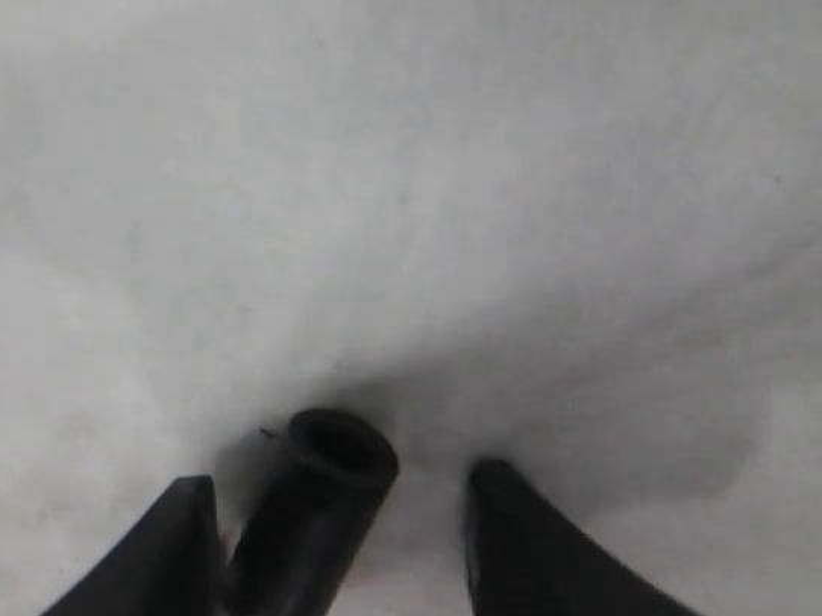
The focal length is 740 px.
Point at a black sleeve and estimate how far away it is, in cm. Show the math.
Pixel: (307, 548)
Opposite edges: (257, 505), (356, 555)
Size in pixels = sqrt((356 - 257)**2 + (555 - 505)**2) = 111 px
True size ~ 1.7 cm
Distance from the camera = focal length * true size / size in pixels = 740 * 1.7 / 111 = 11.3 cm
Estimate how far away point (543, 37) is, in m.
0.11
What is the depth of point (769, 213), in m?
0.11
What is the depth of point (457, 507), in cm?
12.8
